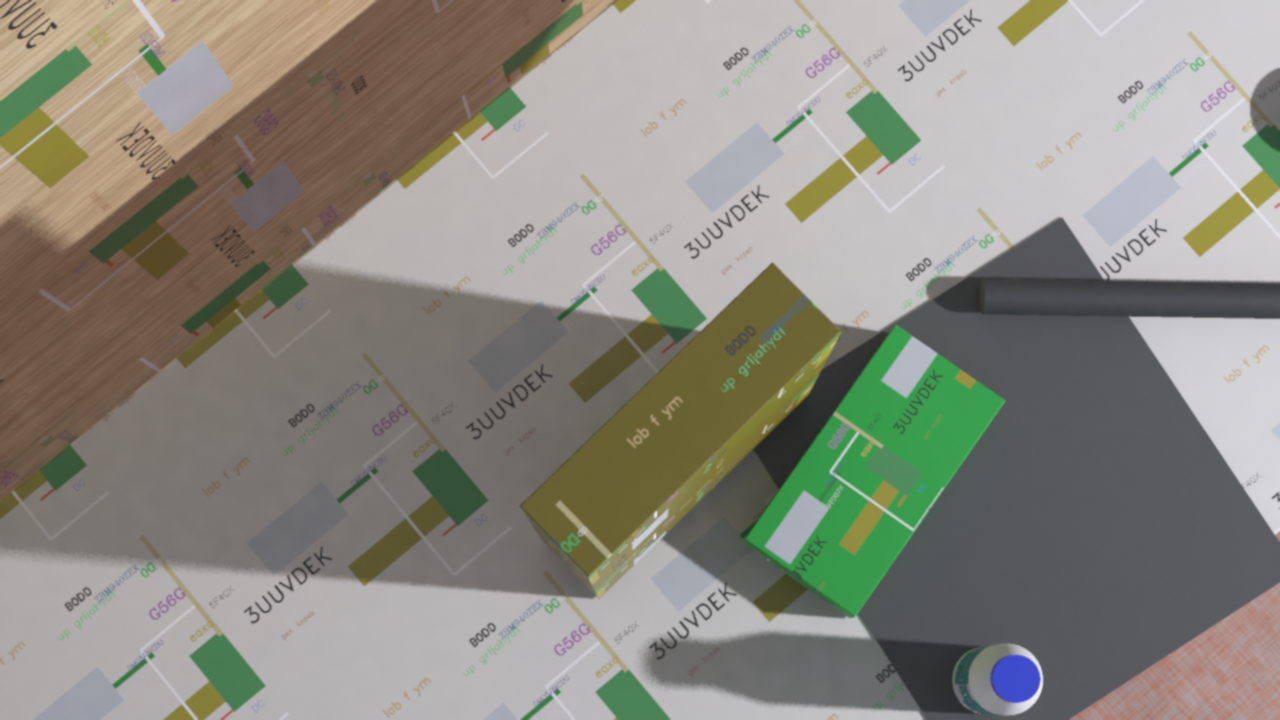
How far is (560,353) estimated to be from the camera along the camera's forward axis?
5.713 ft

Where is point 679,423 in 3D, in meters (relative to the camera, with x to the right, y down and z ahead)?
(0.022, 0.036, 1.422)

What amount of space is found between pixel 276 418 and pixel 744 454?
0.33 meters

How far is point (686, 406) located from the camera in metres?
1.42

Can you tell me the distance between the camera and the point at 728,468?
65.91 inches

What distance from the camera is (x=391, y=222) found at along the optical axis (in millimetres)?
1754

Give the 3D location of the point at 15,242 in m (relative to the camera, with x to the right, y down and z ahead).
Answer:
(-0.441, -0.083, 1.769)

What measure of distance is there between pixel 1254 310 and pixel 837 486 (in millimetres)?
314

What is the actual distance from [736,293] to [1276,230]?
0.38 meters

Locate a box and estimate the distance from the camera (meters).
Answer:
(873, 472), 1.688 meters

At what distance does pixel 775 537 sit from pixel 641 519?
0.930 feet

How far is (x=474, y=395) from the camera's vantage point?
1738 millimetres

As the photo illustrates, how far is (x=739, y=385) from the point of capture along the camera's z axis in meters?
1.43

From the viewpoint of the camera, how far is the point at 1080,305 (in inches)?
67.69

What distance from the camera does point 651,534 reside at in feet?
5.17
